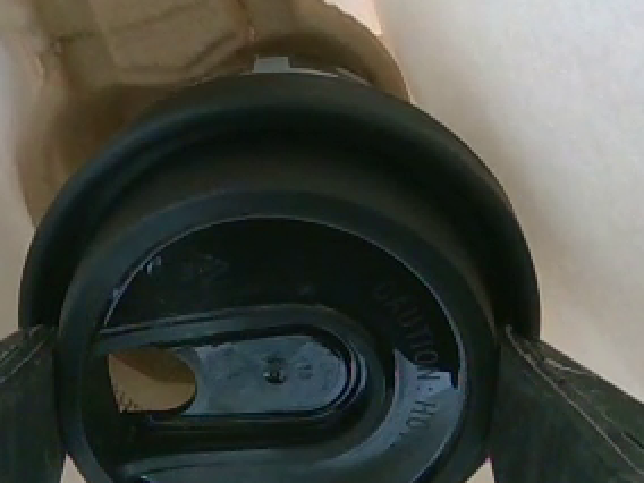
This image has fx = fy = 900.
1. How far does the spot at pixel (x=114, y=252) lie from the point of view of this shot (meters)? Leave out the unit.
0.127
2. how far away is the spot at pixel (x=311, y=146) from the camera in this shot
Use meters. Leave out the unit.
0.135
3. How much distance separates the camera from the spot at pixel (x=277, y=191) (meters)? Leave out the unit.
0.123
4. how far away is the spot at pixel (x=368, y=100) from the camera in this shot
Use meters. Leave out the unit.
0.138
